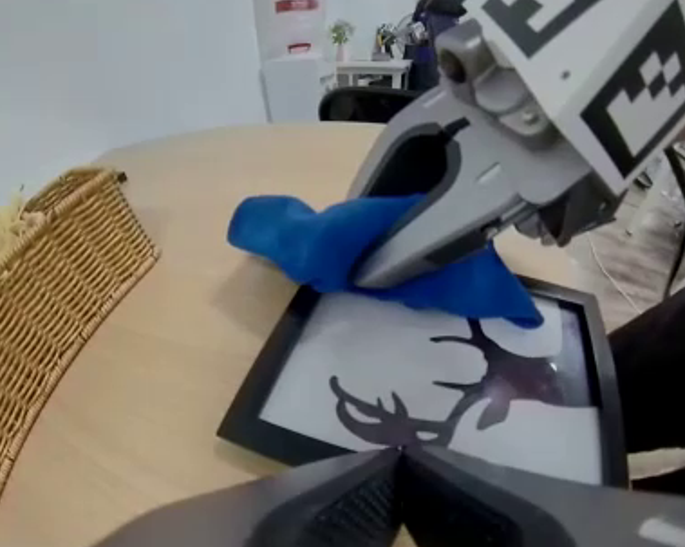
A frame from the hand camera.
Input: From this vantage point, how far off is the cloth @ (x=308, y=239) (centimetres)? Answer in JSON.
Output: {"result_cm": 14.5}
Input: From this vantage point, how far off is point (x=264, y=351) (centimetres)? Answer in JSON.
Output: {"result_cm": 14.9}
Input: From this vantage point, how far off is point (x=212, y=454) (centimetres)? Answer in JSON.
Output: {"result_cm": 11.7}
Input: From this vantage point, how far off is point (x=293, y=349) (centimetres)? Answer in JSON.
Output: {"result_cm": 15.0}
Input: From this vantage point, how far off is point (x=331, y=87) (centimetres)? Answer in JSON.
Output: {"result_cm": 132.6}
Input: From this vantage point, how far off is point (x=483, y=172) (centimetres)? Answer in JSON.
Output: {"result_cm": 10.8}
